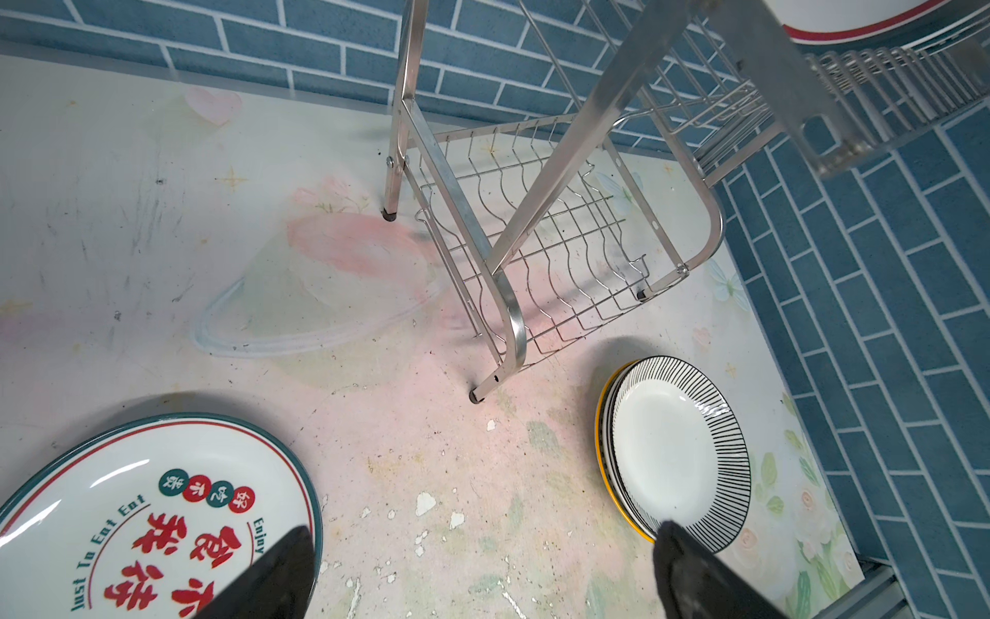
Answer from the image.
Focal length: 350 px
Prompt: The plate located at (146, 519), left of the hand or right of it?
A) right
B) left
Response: B

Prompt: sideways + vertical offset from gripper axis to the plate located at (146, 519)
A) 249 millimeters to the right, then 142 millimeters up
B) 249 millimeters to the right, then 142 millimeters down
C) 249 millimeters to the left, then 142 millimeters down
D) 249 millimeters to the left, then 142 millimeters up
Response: C

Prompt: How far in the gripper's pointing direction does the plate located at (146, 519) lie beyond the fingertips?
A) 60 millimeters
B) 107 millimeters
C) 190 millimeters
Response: B

